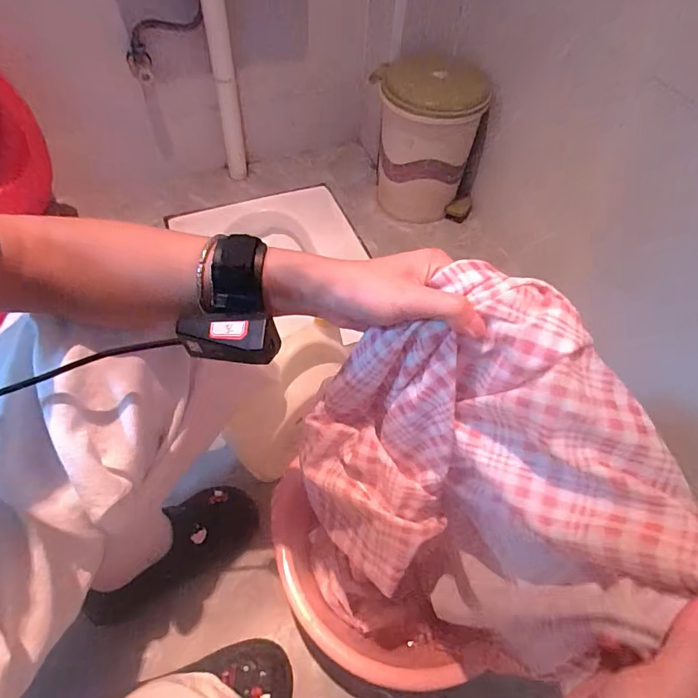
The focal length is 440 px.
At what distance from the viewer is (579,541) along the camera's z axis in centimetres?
26.8

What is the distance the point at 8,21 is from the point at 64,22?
12.7 cm

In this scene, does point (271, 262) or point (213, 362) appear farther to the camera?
point (213, 362)

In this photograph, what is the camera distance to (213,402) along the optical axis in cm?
51.4

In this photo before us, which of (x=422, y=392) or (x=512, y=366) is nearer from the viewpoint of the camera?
(x=512, y=366)

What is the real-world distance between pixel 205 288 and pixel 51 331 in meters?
0.140

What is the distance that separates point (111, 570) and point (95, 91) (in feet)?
3.593

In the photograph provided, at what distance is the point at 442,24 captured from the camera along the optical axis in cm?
102.4

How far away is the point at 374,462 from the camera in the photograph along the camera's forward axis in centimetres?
37.8

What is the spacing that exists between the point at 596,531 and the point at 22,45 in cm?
138.0

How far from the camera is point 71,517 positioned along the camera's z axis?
37.1 centimetres

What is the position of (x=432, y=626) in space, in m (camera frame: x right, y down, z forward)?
(0.113, 0.380, 0.577)

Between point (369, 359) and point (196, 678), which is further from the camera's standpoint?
point (196, 678)

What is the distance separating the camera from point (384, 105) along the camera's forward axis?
39.27 inches

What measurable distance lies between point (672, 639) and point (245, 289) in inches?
12.58

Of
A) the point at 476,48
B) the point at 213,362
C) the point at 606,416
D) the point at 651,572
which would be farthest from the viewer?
the point at 476,48

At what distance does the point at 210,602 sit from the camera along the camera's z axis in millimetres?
650

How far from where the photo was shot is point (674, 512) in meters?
0.257

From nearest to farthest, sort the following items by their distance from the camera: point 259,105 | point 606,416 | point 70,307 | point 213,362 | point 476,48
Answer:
point 606,416, point 70,307, point 213,362, point 476,48, point 259,105

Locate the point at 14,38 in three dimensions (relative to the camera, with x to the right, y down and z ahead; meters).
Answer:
(-0.733, -0.675, 0.986)

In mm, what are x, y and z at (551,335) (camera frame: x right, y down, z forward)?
(128, -8, 278)

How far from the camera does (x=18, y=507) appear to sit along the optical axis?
343mm
